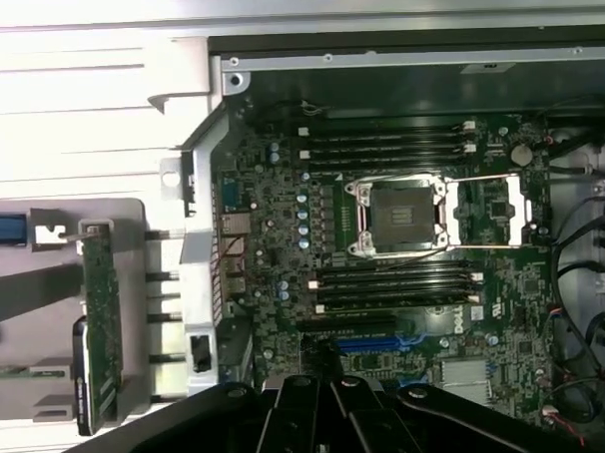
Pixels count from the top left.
Question: Give me the depth of the surface at (505, 359). Roughly is fine. Reply in plain English.
Answer: Maybe 15 inches.

Question: Give me the depth of the gpu at (102, 322). Roughly is fine. Reply in plain English.
Answer: Maybe 12 inches.

Question: Give me the depth of the surface at (310, 271). Roughly is fine. Reply in plain English.
Answer: Maybe 14 inches.

Question: Give me the depth of the surface at (555, 374). Roughly is fine. Reply in plain English.
Answer: Maybe 15 inches.

Question: Give me the depth of the surface at (156, 291). Roughly is fine. Reply in plain English.
Answer: Maybe 15 inches.

Question: Give me the depth of the surface at (34, 288). Roughly is fine. Reply in plain English.
Answer: Maybe 12 inches.

Question: Let me know the depth of the surface at (16, 242). Roughly is fine. Reply in plain English.
Answer: Roughly 13 inches.

Question: How distant is the surface at (310, 271) from the gpu at (102, 322)? Roughly is fine. Reply in plain English.
Answer: roughly 7 inches

